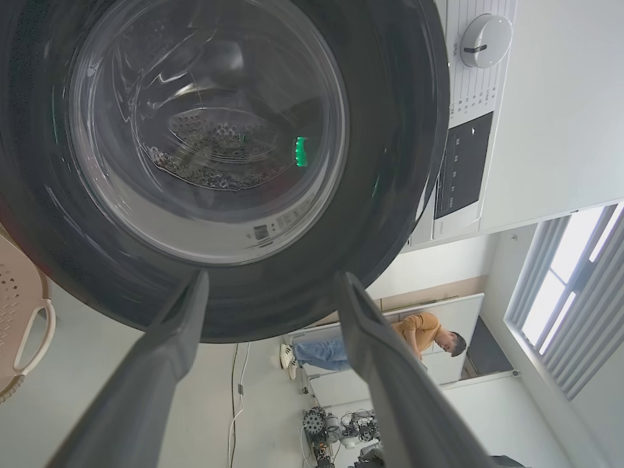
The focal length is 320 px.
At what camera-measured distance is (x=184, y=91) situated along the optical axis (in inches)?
14.51

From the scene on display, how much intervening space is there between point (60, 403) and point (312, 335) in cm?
244.1

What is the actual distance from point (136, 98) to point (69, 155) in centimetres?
10.2

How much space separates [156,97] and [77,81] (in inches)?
3.38

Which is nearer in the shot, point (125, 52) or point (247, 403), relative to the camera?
point (125, 52)

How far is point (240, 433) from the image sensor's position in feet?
4.475

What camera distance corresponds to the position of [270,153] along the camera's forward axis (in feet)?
1.422

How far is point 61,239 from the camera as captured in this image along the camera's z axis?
31.8cm

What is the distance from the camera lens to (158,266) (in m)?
0.359

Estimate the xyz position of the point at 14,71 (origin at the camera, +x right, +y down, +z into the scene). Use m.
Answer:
(-0.281, -0.155, 0.262)

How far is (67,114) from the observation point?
0.302 meters

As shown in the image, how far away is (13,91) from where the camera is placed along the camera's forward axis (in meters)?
0.270

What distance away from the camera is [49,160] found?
305 millimetres

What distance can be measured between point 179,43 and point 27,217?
0.249 metres

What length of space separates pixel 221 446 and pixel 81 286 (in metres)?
1.096

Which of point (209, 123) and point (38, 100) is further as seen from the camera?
point (209, 123)

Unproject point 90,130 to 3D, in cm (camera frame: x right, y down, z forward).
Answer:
(-24.9, -11.7, 33.1)

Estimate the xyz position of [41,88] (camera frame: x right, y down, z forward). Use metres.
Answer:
(-0.267, -0.144, 0.280)

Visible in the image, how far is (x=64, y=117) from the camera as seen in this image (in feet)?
0.986

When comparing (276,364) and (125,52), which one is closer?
(125,52)

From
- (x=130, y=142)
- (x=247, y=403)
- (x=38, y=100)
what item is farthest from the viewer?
(x=247, y=403)

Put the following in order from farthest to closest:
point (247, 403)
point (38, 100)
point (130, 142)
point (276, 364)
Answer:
1. point (276, 364)
2. point (247, 403)
3. point (130, 142)
4. point (38, 100)

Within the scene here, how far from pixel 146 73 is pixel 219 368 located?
1259 millimetres
